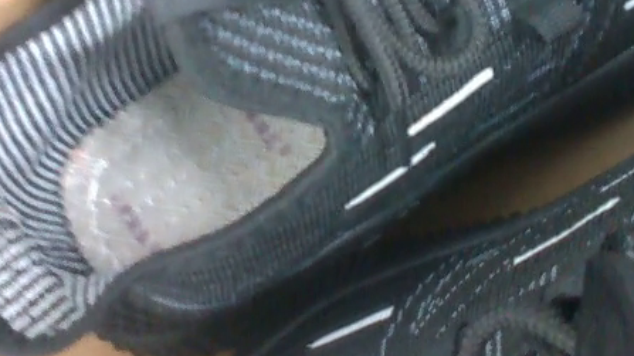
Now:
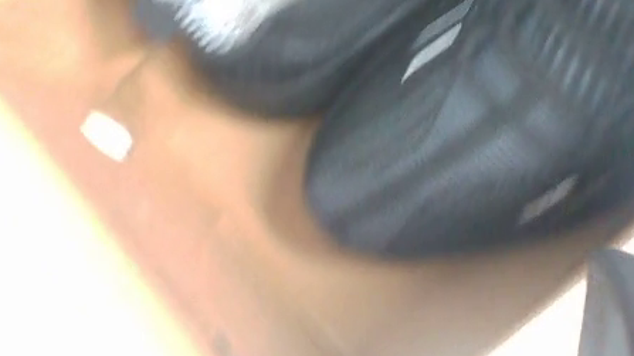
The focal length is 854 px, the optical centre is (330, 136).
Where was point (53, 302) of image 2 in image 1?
out of view
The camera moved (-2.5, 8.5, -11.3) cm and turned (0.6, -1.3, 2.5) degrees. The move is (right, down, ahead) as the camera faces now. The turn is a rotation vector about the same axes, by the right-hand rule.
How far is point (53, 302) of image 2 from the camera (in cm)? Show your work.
Same point in image 1: out of view, so can't triangulate
Depth ≈ 43.9 cm
